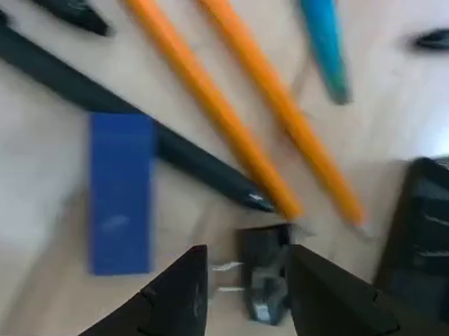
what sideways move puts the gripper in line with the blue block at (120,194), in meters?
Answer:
Left: 0.041 meters.
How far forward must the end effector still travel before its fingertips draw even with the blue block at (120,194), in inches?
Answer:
Around 0.3 inches.
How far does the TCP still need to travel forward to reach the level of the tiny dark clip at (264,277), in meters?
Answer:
Around 0.016 meters.
